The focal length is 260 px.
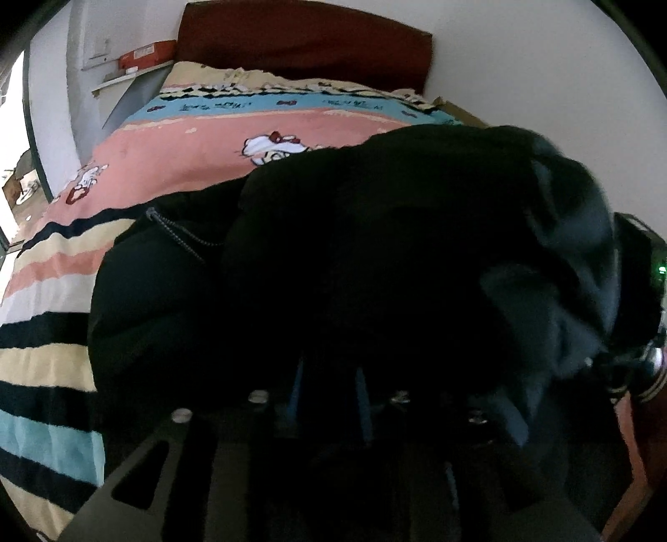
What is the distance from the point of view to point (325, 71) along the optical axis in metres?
1.035

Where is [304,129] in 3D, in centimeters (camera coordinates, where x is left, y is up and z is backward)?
(6.5, 38.7, -57.0)

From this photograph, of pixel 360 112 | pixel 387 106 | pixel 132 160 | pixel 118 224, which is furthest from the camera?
pixel 387 106

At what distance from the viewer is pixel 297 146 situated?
0.488m

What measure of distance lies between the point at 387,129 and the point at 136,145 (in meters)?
0.724

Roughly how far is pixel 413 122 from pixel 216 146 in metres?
0.822

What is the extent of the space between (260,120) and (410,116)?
714 mm

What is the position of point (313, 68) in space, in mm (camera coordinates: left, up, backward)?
(90, 1125, -1008)

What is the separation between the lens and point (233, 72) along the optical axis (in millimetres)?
878

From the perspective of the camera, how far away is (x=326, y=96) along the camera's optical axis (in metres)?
0.860

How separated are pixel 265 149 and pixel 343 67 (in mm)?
1099

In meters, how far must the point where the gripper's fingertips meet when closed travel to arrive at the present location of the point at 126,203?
0.352

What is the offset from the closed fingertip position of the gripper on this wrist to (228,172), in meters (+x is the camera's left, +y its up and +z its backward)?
(0.158, 0.203, -0.218)

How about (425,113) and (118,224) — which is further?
(425,113)

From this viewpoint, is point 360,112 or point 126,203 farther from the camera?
point 360,112

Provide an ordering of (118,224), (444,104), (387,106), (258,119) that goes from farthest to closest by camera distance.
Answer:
1. (444,104)
2. (387,106)
3. (258,119)
4. (118,224)

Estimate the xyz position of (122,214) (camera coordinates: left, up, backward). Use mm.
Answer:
(279, 90, -251)

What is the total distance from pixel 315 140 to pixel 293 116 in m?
0.202

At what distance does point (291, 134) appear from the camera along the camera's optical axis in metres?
0.534

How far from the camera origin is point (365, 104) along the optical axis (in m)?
0.875

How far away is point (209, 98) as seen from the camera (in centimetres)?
71.0

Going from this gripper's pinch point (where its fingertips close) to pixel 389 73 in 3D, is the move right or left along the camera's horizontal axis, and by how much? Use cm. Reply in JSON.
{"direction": "right", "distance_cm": 34.9}

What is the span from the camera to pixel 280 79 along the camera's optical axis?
955 mm

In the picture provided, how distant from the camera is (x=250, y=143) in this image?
1.526ft

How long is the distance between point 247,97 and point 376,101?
567 mm

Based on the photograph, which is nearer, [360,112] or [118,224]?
[118,224]
